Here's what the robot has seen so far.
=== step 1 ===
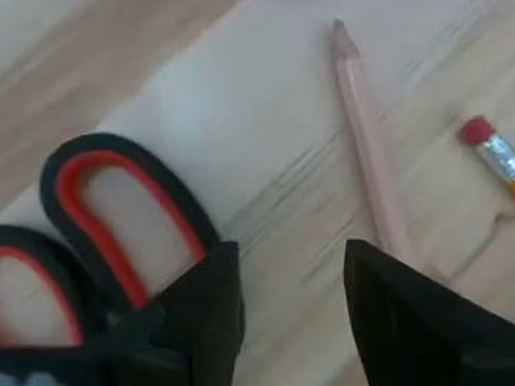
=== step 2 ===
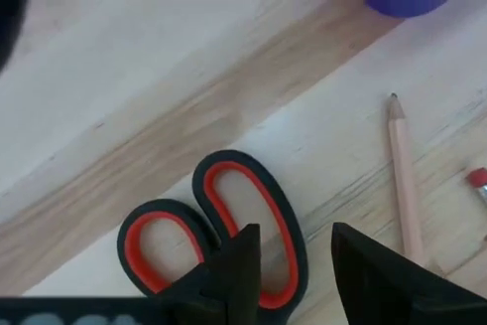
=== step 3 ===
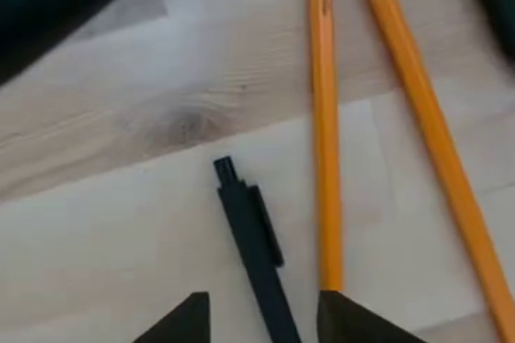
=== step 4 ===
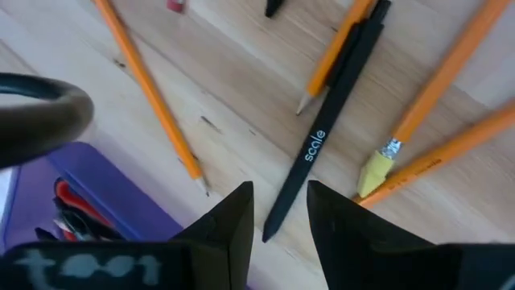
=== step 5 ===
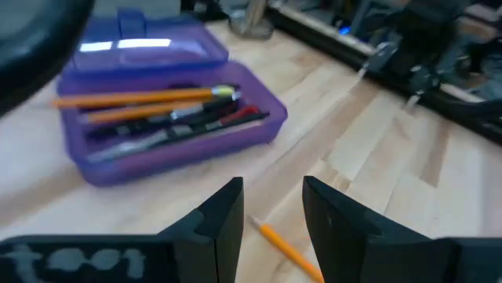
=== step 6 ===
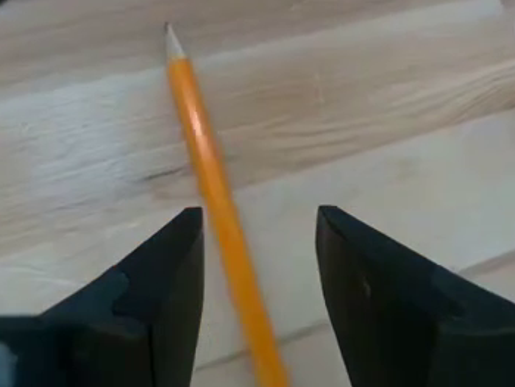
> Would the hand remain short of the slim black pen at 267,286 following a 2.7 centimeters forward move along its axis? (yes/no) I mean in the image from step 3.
yes
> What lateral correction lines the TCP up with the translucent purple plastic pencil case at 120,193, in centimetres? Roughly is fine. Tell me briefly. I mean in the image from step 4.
Roughly 11 centimeters to the left.
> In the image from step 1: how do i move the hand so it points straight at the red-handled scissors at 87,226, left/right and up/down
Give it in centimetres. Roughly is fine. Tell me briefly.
Roughly 5 centimeters to the left and 0 centimeters up.
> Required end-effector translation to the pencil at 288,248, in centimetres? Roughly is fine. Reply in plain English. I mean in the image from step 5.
About 2 centimeters to the right, 10 centimeters down and 7 centimeters forward.
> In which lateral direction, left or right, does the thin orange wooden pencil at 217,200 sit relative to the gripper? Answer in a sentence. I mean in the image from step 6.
The answer is left.
